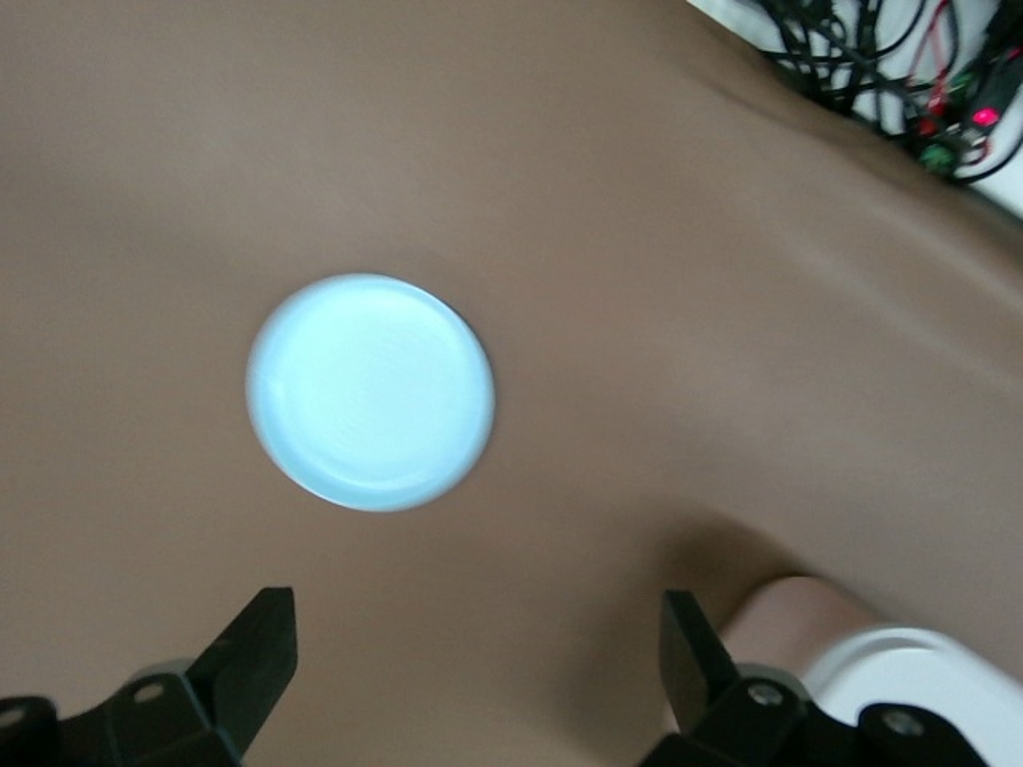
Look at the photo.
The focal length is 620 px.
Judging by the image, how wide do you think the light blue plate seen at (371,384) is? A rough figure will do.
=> 19 centimetres
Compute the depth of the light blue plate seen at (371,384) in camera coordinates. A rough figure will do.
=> 50 centimetres
